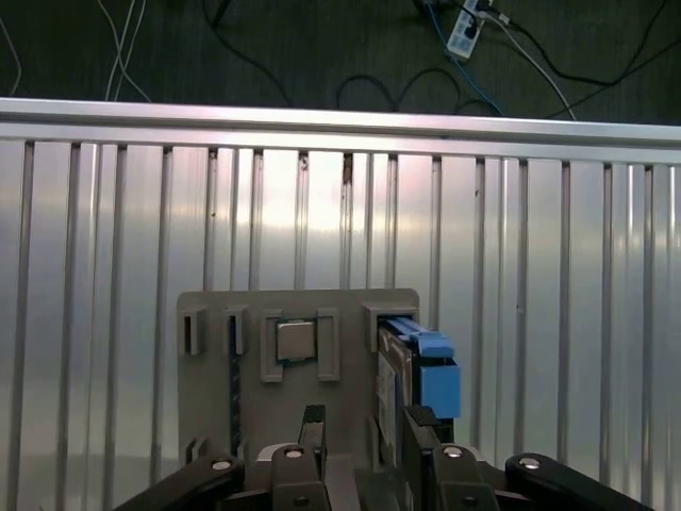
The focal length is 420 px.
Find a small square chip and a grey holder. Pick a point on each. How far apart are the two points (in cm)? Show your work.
Small square chip: pixel (295, 341), depth ≈ 35.1 cm
Grey holder: pixel (218, 367), depth ≈ 35.8 cm
Difference in the image plane ≈ 7.0 cm
Depth difference = 35.8 - 35.1 = 0.7 cm
Total distance = √(difference in the image plane² + depth difference²) = √(7.0² + 0.7²) = 7.0 cm
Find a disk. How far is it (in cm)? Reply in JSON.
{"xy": [396, 375], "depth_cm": 25.4}
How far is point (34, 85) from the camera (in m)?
1.213
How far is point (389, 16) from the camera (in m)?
1.241
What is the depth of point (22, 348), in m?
0.363
